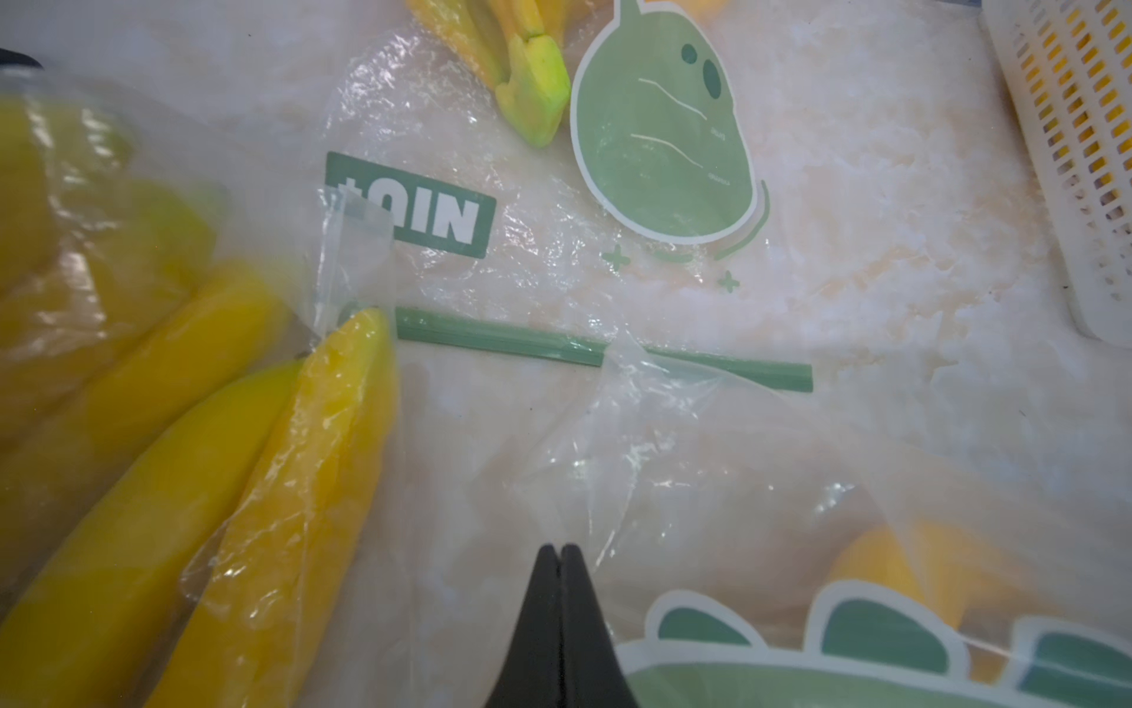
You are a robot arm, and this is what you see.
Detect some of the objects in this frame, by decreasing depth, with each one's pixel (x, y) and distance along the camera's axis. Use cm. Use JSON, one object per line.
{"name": "clear plastic bag", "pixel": [493, 226], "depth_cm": 19.3}
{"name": "yellow banana", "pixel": [513, 46], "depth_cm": 17.8}
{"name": "yellow fruit", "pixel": [253, 636], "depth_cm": 9.8}

